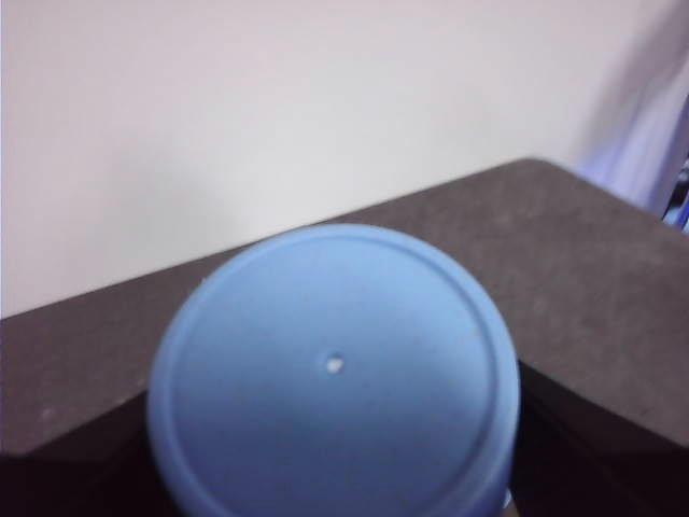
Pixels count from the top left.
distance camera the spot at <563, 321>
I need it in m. 0.679 m
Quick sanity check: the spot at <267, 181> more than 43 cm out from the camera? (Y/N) Y
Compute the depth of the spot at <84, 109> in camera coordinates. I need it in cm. 58.4 cm
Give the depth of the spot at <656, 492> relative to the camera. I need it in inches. 2.6 in
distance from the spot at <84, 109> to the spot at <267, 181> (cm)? 26.1 cm
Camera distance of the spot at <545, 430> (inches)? 3.7 in
